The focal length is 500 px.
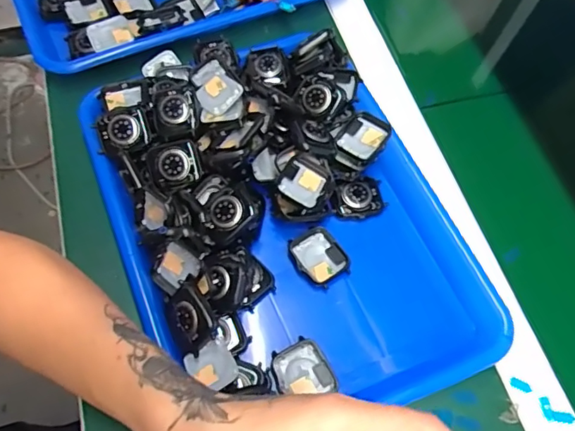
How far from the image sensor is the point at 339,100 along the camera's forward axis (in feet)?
1.402

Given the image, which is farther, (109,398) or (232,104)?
(232,104)

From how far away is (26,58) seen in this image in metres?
1.342

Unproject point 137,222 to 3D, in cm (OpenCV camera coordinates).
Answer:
(-11.8, 0.6, 38.6)

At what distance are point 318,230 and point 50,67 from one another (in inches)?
11.03

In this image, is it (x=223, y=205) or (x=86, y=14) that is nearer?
(x=223, y=205)

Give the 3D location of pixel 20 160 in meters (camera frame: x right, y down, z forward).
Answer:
(-0.667, -0.136, 1.204)

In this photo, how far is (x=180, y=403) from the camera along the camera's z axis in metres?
0.250

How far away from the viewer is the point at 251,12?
19.32 inches

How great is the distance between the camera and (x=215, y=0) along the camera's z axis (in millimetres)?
508

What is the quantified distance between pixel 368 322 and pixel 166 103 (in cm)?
23.4

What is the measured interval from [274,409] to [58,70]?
0.359 metres

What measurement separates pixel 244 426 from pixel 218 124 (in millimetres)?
237

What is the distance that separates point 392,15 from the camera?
1.257 meters

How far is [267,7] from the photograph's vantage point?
1.618ft

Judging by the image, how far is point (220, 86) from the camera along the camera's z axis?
1.340 ft

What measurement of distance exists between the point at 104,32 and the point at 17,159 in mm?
902

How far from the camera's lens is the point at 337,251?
1.323ft

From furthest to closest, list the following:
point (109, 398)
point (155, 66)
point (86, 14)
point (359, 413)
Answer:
point (86, 14)
point (155, 66)
point (109, 398)
point (359, 413)

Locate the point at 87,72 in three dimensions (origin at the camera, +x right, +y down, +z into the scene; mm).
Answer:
(-190, -135, 461)

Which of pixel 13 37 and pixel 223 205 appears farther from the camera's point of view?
pixel 13 37

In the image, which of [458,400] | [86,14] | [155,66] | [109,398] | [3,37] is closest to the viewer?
[109,398]

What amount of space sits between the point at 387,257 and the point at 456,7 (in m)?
1.042
